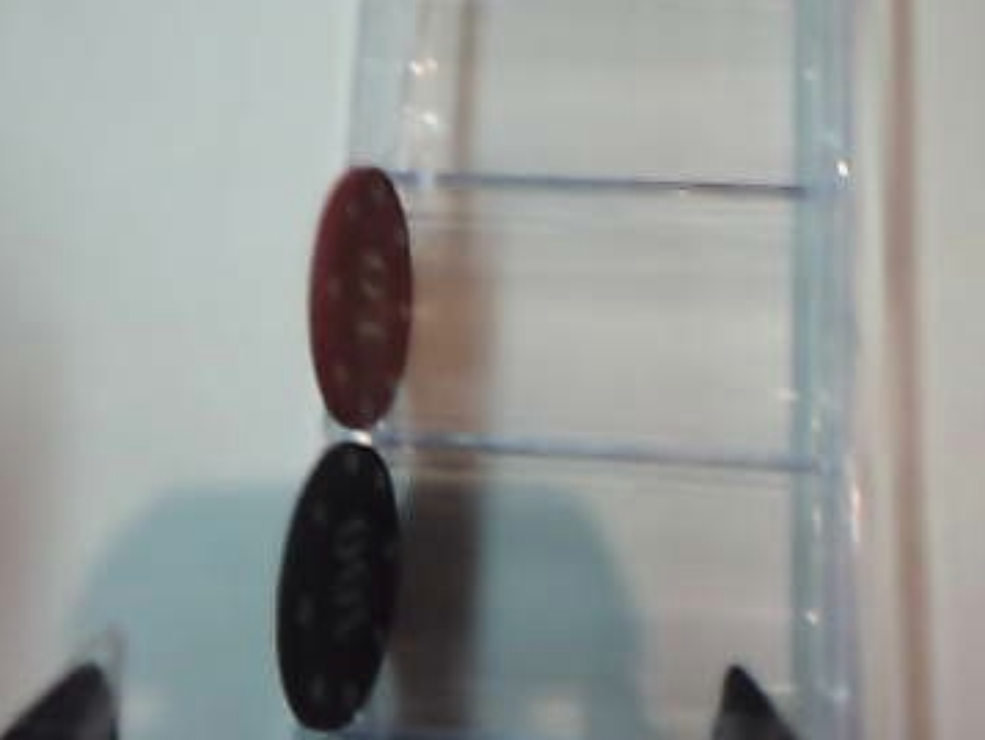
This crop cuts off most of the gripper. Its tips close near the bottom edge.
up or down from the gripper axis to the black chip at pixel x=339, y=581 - down
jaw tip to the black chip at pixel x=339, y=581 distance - 0.079 m
